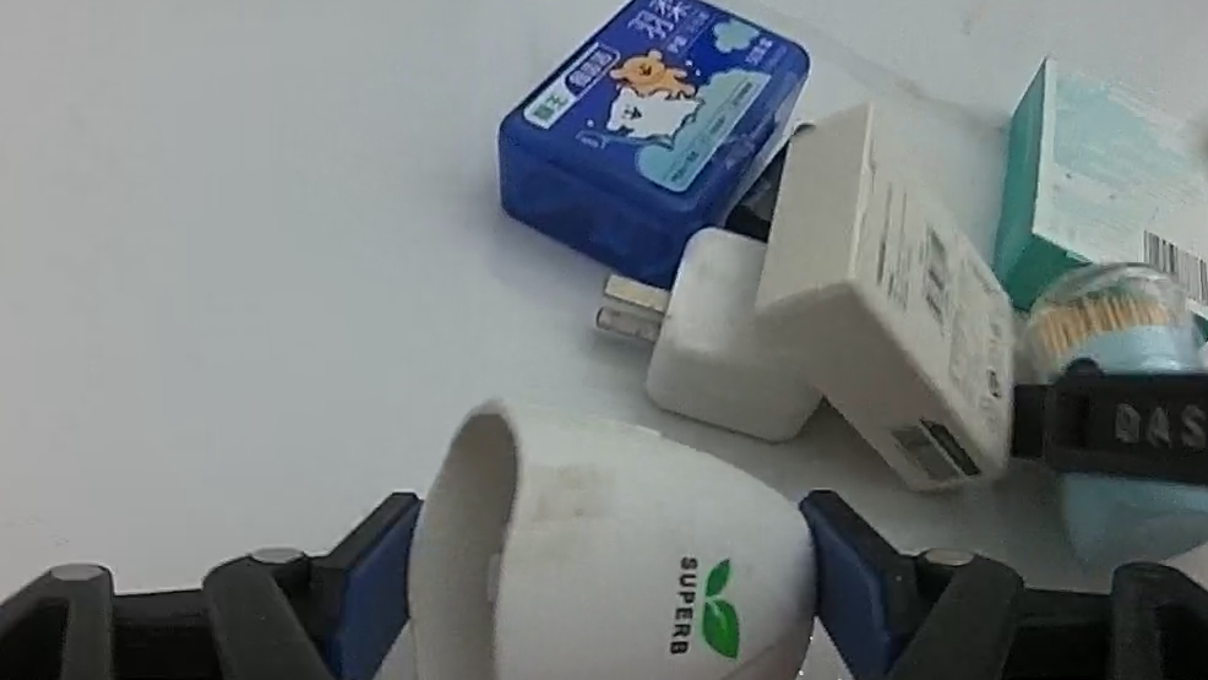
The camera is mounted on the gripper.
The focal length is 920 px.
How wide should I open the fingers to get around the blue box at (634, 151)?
60 millimetres
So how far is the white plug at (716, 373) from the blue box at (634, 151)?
62 millimetres
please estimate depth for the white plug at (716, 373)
207 millimetres
